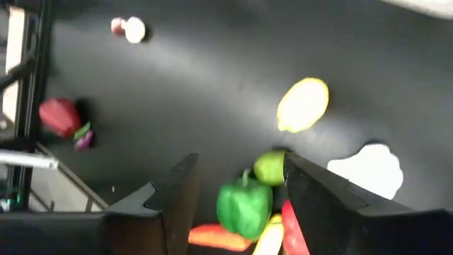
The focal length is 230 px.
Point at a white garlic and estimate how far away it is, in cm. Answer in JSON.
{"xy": [368, 170], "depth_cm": 24.3}
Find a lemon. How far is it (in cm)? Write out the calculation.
Position in the image: (303, 105)
Endpoints: (280, 130), (324, 82)
Span in the image = √((324 − 280)² + (130 − 82)²) = 65 px
Physical span ≈ 7.6 cm
Distance = focal length × physical span ÷ span in the image = 230 × 7.6 ÷ 65 = 26.9 cm
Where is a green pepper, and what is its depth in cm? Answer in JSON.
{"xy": [244, 205], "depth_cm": 29.4}
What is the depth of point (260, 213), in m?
0.292
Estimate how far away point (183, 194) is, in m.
0.075
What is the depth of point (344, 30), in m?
0.274
